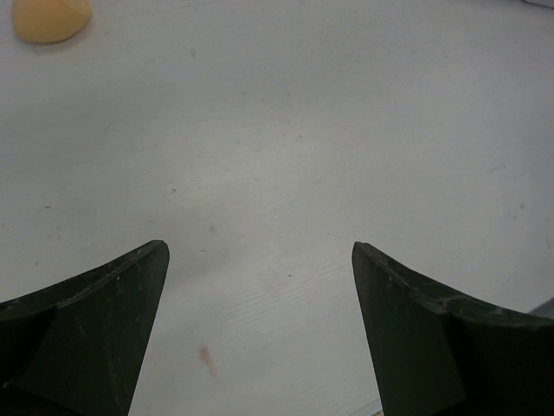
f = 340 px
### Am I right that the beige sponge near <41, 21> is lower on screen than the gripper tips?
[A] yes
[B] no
[B] no

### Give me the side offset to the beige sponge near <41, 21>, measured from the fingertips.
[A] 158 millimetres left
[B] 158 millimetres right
[A] 158 millimetres left

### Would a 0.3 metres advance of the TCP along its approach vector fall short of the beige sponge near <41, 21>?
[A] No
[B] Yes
[A] No

